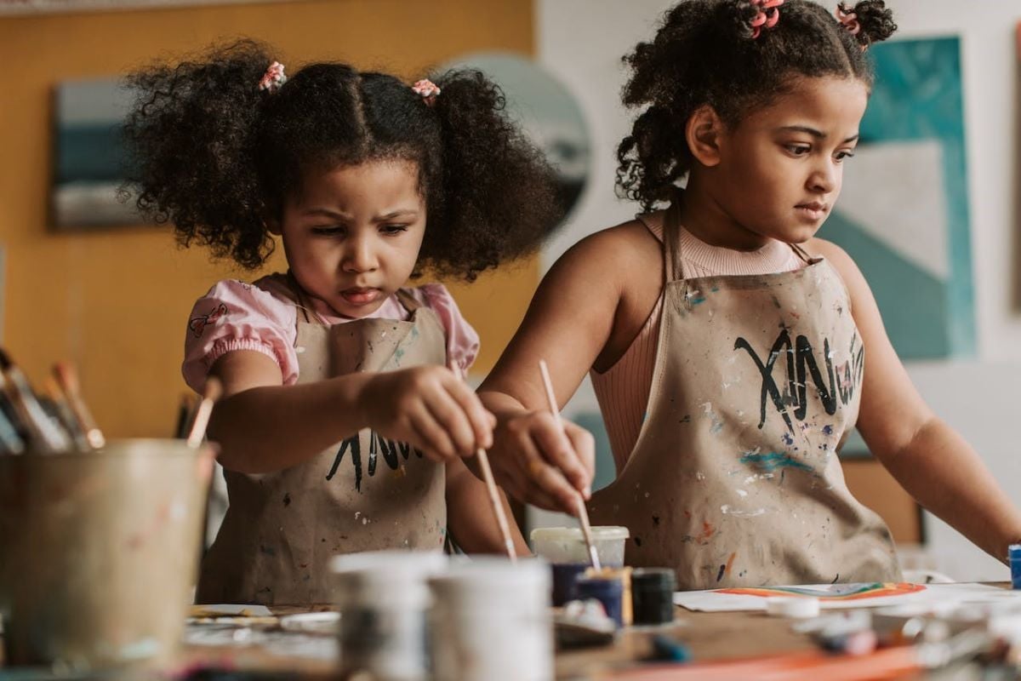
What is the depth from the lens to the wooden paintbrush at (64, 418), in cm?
74.3
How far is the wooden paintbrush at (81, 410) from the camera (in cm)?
73.5
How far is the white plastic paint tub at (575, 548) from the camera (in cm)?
107.6
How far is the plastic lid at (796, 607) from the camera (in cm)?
93.8
